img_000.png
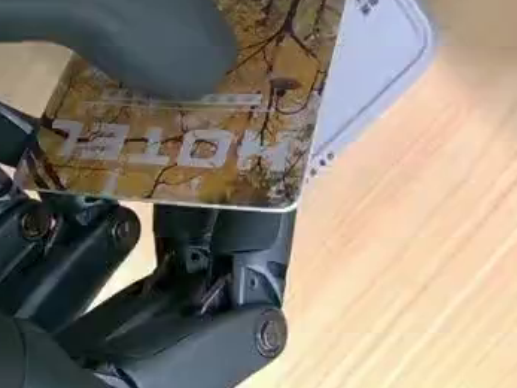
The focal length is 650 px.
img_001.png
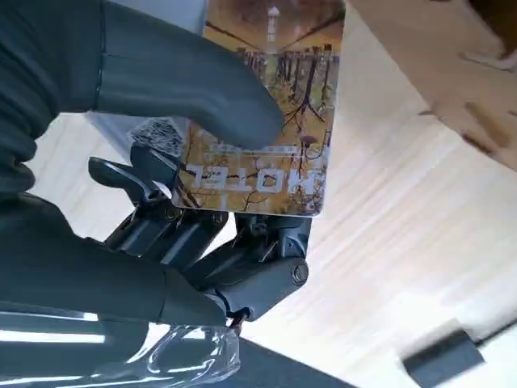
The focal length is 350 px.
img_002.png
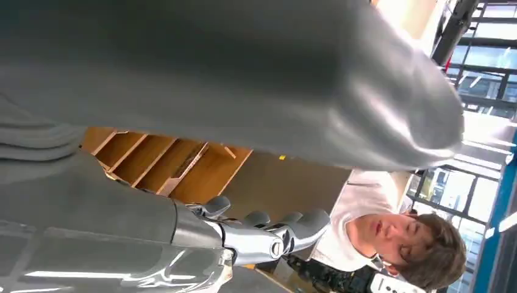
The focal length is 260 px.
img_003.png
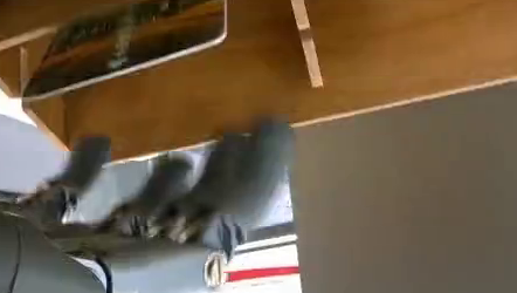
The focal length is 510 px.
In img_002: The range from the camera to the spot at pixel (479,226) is 163.4 inches.
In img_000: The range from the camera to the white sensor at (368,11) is 8.4 inches.
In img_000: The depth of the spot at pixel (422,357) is 10.9 inches.
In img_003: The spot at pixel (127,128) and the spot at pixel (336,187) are 6.2 inches apart.
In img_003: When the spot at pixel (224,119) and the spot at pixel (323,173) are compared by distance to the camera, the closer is the spot at pixel (224,119).
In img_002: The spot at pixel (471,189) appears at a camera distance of 168.6 inches.
